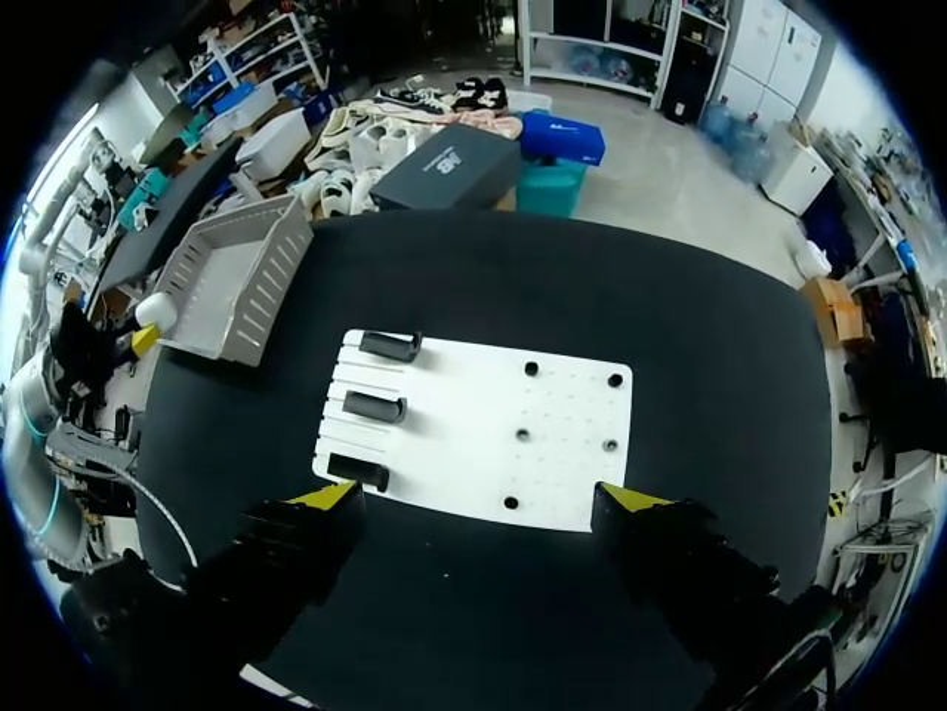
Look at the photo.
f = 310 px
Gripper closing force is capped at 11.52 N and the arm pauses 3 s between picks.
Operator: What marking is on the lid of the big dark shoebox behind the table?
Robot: It has a pale logo that looks like the letters NB.
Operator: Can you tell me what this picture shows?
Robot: A fisheye view of a cluttered workroom, with two dark, yellow-tipped gripper fingers over a black table holding a white board with black pieces on it and a grey basket.
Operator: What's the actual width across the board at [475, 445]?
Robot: The board at [475, 445]: about 0.159 metres.
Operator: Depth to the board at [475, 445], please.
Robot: Maybe 0.271 metres.
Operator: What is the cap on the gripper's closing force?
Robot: 11.52 N
